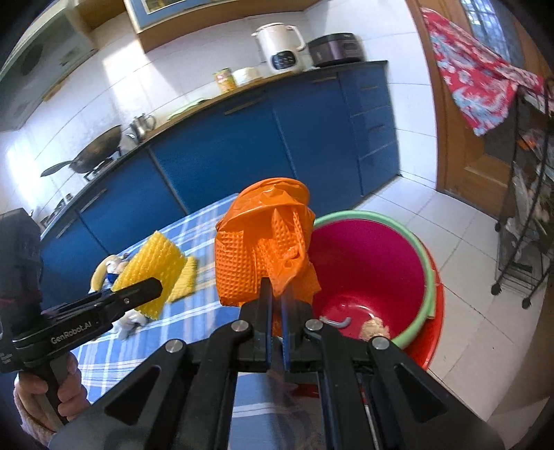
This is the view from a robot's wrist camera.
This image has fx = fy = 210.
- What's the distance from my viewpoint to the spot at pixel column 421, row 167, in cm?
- 105.3 cm
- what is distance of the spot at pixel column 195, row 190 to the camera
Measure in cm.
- 73.9 cm
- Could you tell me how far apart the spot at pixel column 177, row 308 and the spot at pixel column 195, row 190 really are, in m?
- 0.537 m
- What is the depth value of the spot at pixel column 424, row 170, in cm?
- 104.4 cm
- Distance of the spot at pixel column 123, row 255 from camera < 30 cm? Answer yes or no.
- no
